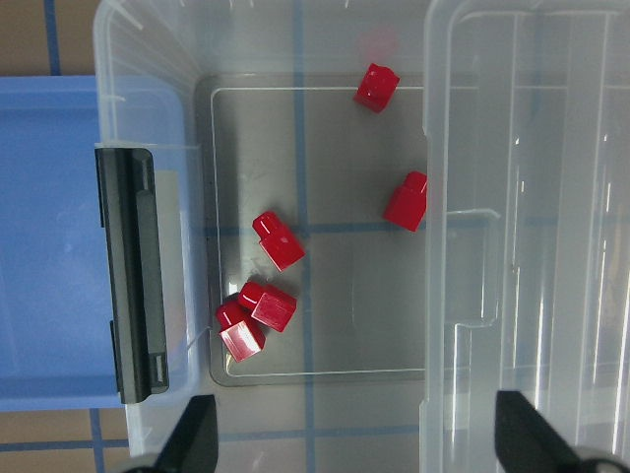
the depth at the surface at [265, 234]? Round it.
about 45 cm
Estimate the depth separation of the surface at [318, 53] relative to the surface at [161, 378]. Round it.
about 12 cm
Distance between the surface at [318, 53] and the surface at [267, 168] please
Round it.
about 12 cm
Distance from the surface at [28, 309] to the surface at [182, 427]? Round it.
about 45 cm
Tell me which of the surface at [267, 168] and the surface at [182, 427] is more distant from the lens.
the surface at [267, 168]
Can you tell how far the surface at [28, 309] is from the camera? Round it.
about 48 cm
